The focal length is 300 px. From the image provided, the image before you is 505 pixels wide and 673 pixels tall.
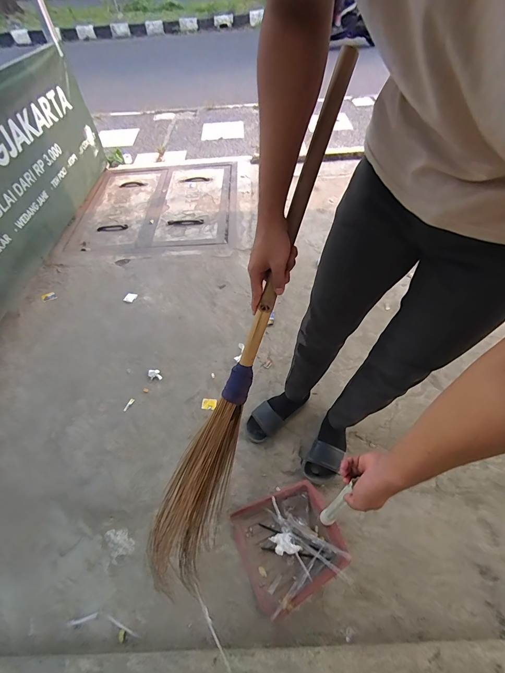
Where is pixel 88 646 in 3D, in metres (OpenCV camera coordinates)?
(-0.416, 0.786, 0.767)

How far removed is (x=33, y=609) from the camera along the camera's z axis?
81.2 cm

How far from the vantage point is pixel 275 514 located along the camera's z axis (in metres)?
0.929

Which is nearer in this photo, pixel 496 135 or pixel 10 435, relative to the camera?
pixel 496 135

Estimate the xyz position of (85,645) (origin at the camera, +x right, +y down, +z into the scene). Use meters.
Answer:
(-0.424, 0.784, 0.767)

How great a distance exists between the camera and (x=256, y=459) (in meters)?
1.038

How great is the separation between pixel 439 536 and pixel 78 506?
1116 mm

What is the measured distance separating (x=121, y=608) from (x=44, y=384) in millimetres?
823

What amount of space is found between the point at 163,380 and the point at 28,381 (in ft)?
1.810

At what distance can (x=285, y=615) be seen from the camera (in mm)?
777

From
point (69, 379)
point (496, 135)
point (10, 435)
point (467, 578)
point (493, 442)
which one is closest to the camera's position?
point (496, 135)

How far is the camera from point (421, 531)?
909 mm

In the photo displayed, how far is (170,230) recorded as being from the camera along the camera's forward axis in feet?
6.079

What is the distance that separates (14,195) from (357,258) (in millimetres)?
1772

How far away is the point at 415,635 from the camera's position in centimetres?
77.1

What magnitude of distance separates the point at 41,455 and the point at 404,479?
1.152 m

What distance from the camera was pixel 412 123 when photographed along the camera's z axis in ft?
1.312

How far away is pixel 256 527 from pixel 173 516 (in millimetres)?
388

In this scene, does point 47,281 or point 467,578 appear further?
point 47,281

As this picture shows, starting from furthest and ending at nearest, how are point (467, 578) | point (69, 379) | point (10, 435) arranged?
point (69, 379) > point (10, 435) > point (467, 578)

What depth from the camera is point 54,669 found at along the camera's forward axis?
2.352 ft

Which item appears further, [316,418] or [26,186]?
[26,186]

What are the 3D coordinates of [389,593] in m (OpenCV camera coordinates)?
(0.371, 0.696, 0.817)
